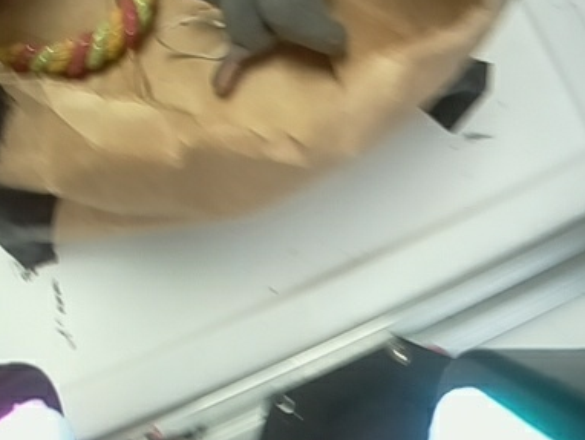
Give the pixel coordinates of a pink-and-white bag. no pink-and-white bag in this image
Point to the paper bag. (149,166)
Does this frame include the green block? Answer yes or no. no
